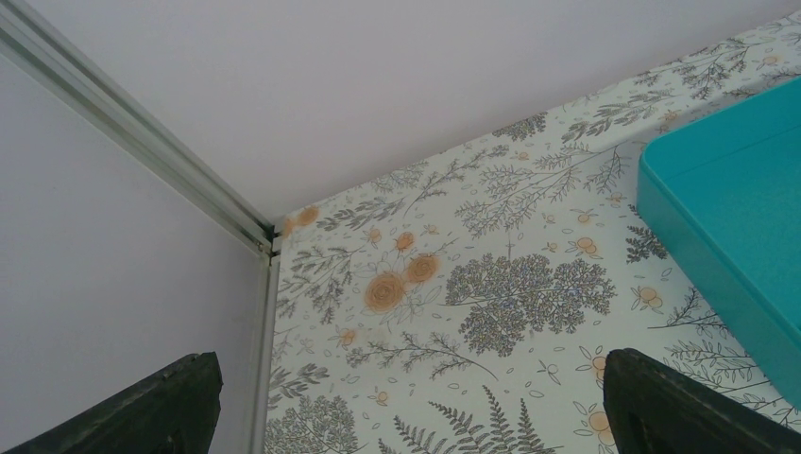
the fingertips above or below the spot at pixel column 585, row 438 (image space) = above
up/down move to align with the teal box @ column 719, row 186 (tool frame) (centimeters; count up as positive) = -3
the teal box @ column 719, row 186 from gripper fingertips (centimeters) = 33
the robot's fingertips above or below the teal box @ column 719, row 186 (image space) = below
